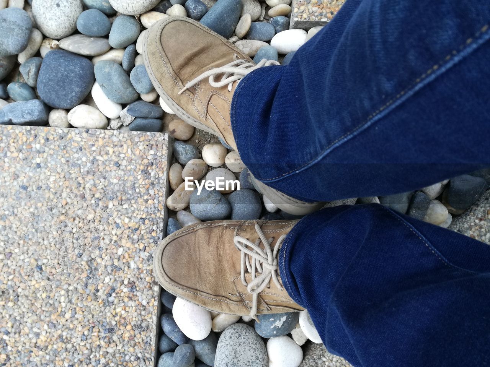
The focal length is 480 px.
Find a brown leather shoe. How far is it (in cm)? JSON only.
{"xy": [227, 266], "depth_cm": 57.9}
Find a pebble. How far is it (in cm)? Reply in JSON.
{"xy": [64, 79], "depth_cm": 62.8}
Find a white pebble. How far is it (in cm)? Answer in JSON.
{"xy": [191, 319], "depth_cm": 59.2}
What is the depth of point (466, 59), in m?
0.312
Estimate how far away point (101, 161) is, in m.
0.615
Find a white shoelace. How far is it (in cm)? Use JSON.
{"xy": [229, 73], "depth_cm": 56.8}
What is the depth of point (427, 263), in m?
0.418
